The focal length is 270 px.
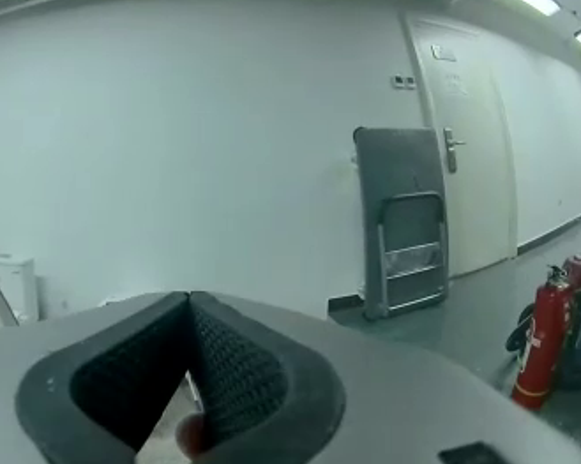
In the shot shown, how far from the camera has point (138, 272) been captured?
139.8 cm

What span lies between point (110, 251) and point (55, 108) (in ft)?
3.265

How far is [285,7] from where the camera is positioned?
4.965 ft

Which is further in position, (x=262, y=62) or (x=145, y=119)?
(x=262, y=62)

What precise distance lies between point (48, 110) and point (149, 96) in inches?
27.33

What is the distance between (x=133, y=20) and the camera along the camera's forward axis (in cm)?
116.3

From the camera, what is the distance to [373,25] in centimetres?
175.7

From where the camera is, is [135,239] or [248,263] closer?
[135,239]

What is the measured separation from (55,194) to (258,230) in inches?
49.72

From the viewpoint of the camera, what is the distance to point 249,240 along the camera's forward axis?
1.592 metres

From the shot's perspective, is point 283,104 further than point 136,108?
Yes

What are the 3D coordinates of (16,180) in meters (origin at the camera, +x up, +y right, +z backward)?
(0.219, -1.645, -1.052)

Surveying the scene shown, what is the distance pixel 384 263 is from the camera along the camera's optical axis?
1.622 meters

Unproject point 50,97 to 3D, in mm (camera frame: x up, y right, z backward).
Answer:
(789, -1456, -1050)

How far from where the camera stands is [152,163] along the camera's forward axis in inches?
52.87

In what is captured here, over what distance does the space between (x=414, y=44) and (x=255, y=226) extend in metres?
1.905

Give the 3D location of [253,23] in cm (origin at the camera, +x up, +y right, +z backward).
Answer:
(137.2, -15.3, -145.0)

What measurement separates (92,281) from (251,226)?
1012 mm

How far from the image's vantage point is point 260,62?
149.5cm

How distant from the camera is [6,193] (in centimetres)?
103.5

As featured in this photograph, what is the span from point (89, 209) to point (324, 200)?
4.701 feet
